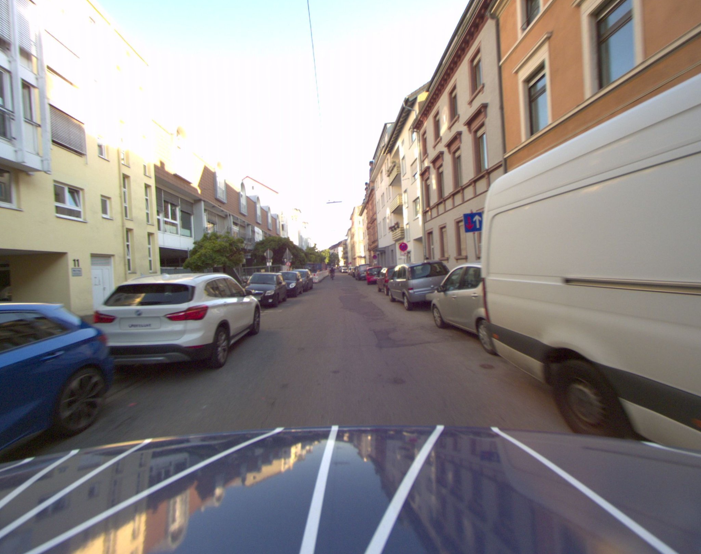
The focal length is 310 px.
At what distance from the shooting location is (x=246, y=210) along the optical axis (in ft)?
122

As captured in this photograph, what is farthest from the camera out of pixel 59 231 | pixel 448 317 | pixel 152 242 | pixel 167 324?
pixel 152 242

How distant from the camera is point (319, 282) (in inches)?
1334

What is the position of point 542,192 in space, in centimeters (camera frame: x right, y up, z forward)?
(174, 77, 291)

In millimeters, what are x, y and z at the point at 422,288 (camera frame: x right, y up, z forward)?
(2287, -376, 10238)

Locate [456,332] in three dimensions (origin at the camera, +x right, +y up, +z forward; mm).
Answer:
(2204, -1154, 6655)

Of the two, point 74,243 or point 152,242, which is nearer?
point 74,243

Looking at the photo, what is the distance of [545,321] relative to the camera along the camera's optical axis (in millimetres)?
2882

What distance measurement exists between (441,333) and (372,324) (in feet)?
7.38

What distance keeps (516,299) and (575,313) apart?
74 cm

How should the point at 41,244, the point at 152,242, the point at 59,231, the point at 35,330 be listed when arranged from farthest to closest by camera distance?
the point at 152,242 > the point at 59,231 > the point at 41,244 > the point at 35,330

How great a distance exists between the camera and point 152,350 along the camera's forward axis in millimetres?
4291

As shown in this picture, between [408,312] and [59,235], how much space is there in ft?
44.2

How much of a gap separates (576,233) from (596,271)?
0.34m

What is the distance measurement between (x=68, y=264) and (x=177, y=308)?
1101 cm

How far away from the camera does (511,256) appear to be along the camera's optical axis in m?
3.37

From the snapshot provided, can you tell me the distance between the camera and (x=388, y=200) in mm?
33640

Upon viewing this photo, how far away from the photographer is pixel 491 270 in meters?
3.75

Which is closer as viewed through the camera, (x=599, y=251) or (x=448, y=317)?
(x=599, y=251)

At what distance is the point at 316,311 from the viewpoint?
1196 cm

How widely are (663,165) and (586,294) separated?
0.95 metres

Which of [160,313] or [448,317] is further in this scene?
[448,317]

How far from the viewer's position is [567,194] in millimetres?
2610
